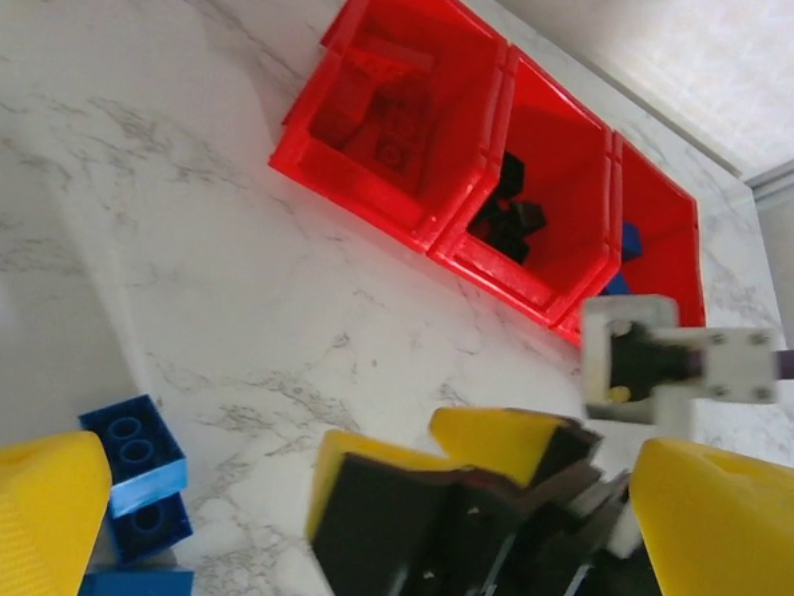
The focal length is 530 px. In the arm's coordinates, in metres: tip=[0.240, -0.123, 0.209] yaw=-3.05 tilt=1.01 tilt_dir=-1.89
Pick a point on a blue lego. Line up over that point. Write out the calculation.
Blue lego: pixel (147, 463)
Spot straight below the gripper: (170, 483)
Error right in the image ≈ -0.009 m
Error up in the image ≈ 0.007 m
Image right, in the arm's axes = (cos(yaw), sin(yaw)) = (cos(-3.05), sin(-3.05)) = (-0.996, -0.091)
Image up, in the arm's axes = (-sin(yaw), cos(yaw)) = (0.091, -0.996)
Move = error right × image right + error up × image up = -0.009 × (-0.996, -0.091) + 0.007 × (0.091, -0.996) = (0.010, -0.006) m
New position = tip + move = (0.240, -0.123) + (0.010, -0.006) = (0.250, -0.129) m
Distance to move = √(0.010² + (-0.006)²) = 0.012 m
Lined up before moving (within 0.02 m)? 0.012 < 0.02, so yes
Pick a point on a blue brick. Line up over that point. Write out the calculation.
Blue brick: pixel (150, 529)
Spot straight below the gripper: (170, 483)
Error right in the image ≈ -0.001 m
Error up in the image ≈ -0.020 m
Image right, in the arm's axes = (cos(yaw), sin(yaw)) = (cos(-3.05), sin(-3.05)) = (-0.996, -0.091)
Image up, in the arm's axes = (-sin(yaw), cos(yaw)) = (0.091, -0.996)
Move = error right × image right + error up × image up = -0.001 × (-0.996, -0.091) + (-0.020) × (0.091, -0.996) = (-0.001, 0.020) m
New position = tip + move = (0.240, -0.123) + (-0.001, 0.020) = (0.239, -0.103) m
Distance to move = √((-0.001)² + 0.020²) = 0.02002 m
Lined up before moving (within 0.02 m)? 0.02002 ≥ 0.02, so no
